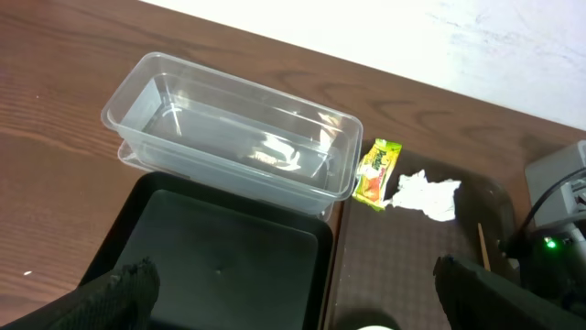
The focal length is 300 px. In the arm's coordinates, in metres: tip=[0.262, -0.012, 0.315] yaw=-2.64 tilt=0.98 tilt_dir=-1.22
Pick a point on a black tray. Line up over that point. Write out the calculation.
Black tray: pixel (239, 252)
Going straight down, the gripper lands at: (237, 315)
Error right in the picture ≈ -0.005 m
Error up in the picture ≈ 0.077 m
Picture right, in the arm's axes = (cos(yaw), sin(yaw)) = (cos(-2.64), sin(-2.64)) = (-0.877, -0.481)
Picture up, in the arm's axes = (-sin(yaw), cos(yaw)) = (0.481, -0.877)
Move = error right × picture right + error up × picture up = -0.005 × (-0.877, -0.481) + 0.077 × (0.481, -0.877) = (0.041, -0.065) m
New position = tip + move = (0.262, -0.012) + (0.041, -0.065) = (0.303, -0.077) m
Length of the move = √(0.041² + (-0.065)²) = 0.077 m
Lined up to begin with (within 0.02 m)? 0.077 ≥ 0.02, so no
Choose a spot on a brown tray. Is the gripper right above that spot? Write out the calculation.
Brown tray: pixel (394, 243)
Going straight down, the gripper lands at: (237, 315)
Error right in the picture ≈ 0.226 m
Error up in the picture ≈ 0.102 m
Picture right, in the arm's axes = (cos(yaw), sin(yaw)) = (cos(-2.64), sin(-2.64)) = (-0.877, -0.481)
Picture up, in the arm's axes = (-sin(yaw), cos(yaw)) = (0.481, -0.877)
Move = error right × picture right + error up × picture up = 0.226 × (-0.877, -0.481) + 0.102 × (0.481, -0.877) = (-0.149, -0.198) m
New position = tip + move = (0.262, -0.012) + (-0.149, -0.198) = (0.113, -0.210) m
Length of the move = √((-0.149)² + (-0.198)²) = 0.248 m
Lined up (within 0.02 m)? 0.248 ≥ 0.02, so no
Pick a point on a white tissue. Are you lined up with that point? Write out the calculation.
White tissue: pixel (422, 195)
Going straight down, the gripper lands at: (237, 315)
Error right in the picture ≈ 0.277 m
Error up in the picture ≈ 0.177 m
Picture right, in the arm's axes = (cos(yaw), sin(yaw)) = (cos(-2.64), sin(-2.64)) = (-0.877, -0.481)
Picture up, in the arm's axes = (-sin(yaw), cos(yaw)) = (0.481, -0.877)
Move = error right × picture right + error up × picture up = 0.277 × (-0.877, -0.481) + 0.177 × (0.481, -0.877) = (-0.158, -0.288) m
New position = tip + move = (0.262, -0.012) + (-0.158, -0.288) = (0.104, -0.300) m
Length of the move = √((-0.158)² + (-0.288)²) = 0.328 m
Lined up (within 0.02 m)? 0.328 ≥ 0.02, so no
